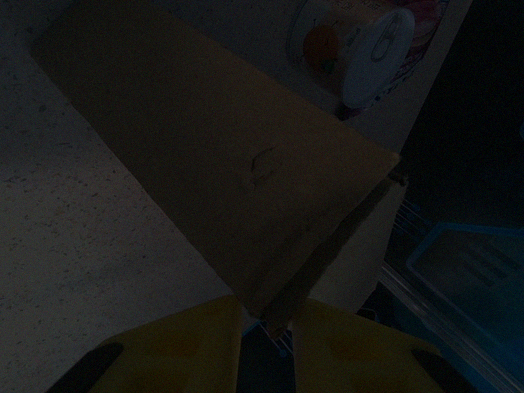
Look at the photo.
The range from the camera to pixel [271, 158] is 3.5 in.
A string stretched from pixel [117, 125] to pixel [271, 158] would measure 2.3 in.
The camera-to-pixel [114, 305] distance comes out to 12.9 in.
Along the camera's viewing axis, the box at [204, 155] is 3.8 in out.
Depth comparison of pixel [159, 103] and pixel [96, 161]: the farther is pixel [96, 161].
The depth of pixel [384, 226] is 3.9 in.
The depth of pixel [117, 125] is 4.4 in.
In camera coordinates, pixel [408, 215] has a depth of 29.1 in.
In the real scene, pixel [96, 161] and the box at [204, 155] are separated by 5.7 in, point to point.
